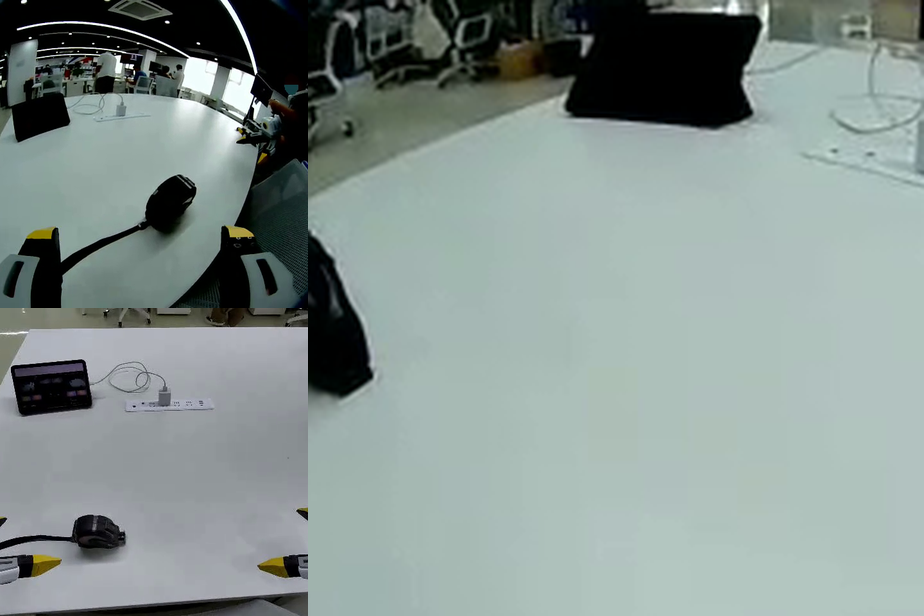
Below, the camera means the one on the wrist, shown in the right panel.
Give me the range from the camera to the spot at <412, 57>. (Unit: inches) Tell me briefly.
Estimated at 191.7 inches.
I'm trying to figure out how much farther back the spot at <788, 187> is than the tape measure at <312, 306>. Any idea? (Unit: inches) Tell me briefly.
The spot at <788, 187> sits 7.3 inches further back.
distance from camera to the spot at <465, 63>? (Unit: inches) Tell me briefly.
About 187.0 inches.
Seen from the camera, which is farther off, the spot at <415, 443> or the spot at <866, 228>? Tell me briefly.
Farther: the spot at <866, 228>
